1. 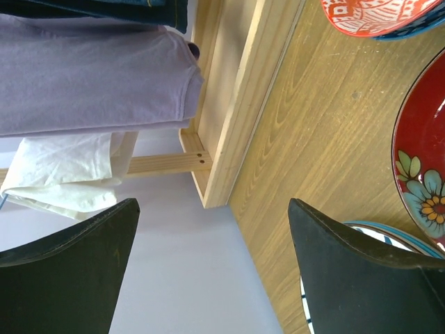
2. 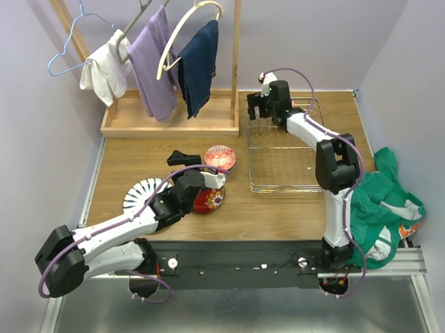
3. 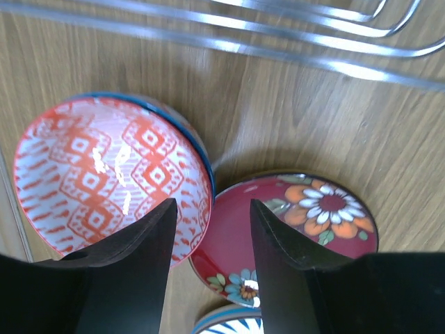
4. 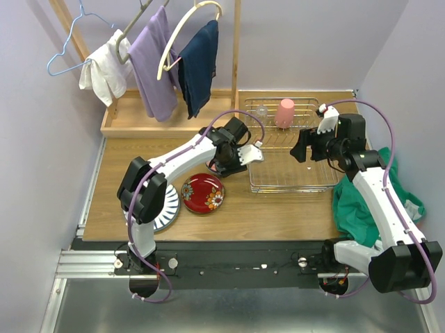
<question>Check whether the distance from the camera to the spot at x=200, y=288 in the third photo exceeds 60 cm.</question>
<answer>No.</answer>
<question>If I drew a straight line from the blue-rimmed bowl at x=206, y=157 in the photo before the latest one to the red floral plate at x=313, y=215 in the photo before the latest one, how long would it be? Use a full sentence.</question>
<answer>The direct distance between the blue-rimmed bowl at x=206, y=157 in the photo before the latest one and the red floral plate at x=313, y=215 in the photo before the latest one works out to 11.5 cm.</answer>
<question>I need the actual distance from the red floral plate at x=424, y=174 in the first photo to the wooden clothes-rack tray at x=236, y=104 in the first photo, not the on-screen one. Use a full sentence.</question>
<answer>The real-world distance between the red floral plate at x=424, y=174 in the first photo and the wooden clothes-rack tray at x=236, y=104 in the first photo is approximately 25.6 cm.</answer>
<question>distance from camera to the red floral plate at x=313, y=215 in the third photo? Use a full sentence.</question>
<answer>The image puts the red floral plate at x=313, y=215 in the third photo at a depth of 22.2 cm.</answer>
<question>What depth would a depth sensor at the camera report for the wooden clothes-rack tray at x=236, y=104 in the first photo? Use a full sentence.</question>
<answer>The depth of the wooden clothes-rack tray at x=236, y=104 in the first photo is 39.1 cm.</answer>
